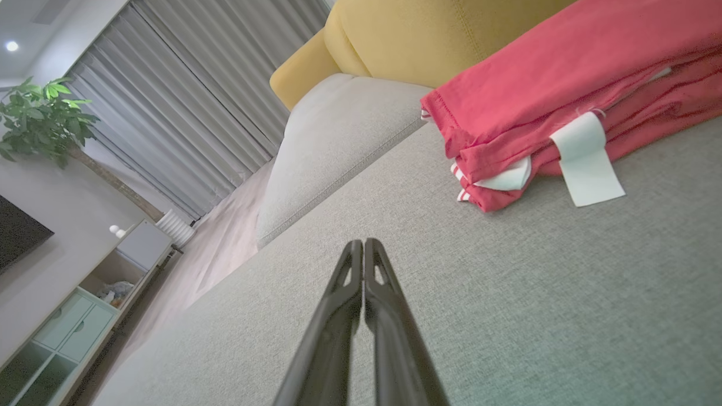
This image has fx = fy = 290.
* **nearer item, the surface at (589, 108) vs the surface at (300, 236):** the surface at (589, 108)
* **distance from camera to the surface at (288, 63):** 2.68 meters
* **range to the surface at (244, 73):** 3.38 meters
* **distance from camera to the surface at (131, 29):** 3.05 meters
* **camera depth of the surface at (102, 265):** 2.32 meters
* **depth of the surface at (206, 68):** 3.30 meters
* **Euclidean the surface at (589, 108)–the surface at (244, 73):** 3.80 meters
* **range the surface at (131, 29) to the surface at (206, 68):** 0.79 meters
